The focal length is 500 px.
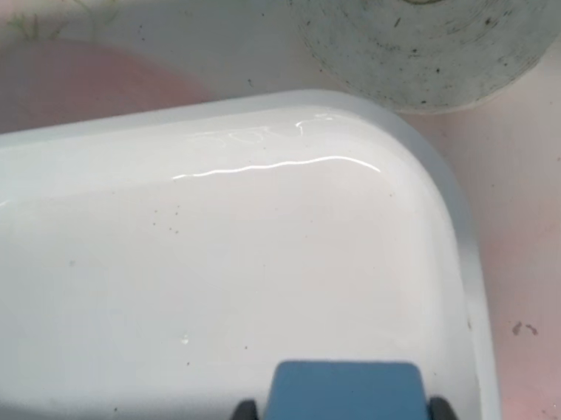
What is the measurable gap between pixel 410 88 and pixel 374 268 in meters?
0.07

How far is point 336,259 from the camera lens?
213mm

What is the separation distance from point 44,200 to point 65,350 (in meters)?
0.06

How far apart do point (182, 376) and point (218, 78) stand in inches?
4.81

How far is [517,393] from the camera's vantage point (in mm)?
199

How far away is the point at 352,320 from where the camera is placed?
0.21 meters

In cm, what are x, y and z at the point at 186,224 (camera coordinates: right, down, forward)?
(-3.9, 0.5, 22.8)

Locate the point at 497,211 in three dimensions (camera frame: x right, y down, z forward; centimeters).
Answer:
(8.8, 0.0, 19.6)

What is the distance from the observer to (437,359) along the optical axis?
0.671 feet

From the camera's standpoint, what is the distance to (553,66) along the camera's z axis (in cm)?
18.6

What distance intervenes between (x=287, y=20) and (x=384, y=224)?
0.307 ft

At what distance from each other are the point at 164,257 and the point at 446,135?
13.2 cm

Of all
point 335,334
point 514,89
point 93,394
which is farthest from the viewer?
point 93,394

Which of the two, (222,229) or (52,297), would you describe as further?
(52,297)

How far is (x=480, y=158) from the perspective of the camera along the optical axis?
19.6 centimetres

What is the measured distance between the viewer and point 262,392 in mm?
224

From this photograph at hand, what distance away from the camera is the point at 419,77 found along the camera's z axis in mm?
196

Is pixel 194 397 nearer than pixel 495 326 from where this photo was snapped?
No

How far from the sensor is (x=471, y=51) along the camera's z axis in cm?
19.0

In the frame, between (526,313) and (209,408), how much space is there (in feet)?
0.45

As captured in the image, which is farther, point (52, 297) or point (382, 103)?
point (52, 297)

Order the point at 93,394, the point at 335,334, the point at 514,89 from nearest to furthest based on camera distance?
the point at 514,89
the point at 335,334
the point at 93,394

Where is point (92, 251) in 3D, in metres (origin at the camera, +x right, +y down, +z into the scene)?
(-0.083, 0.016, 0.240)
